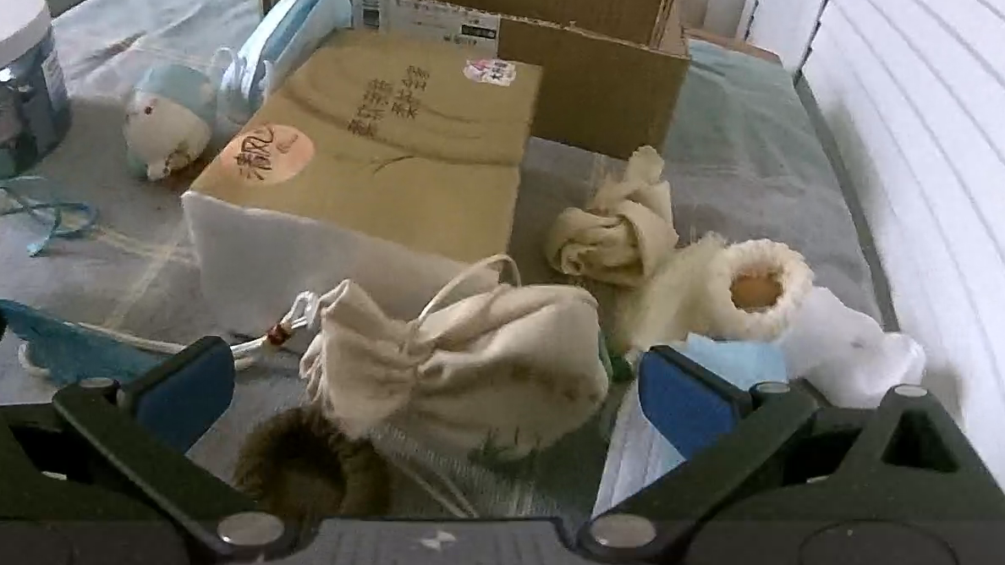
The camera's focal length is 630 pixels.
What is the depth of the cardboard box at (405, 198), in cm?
19.1
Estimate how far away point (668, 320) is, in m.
0.212
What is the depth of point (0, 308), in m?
0.170
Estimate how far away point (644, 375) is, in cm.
12.6
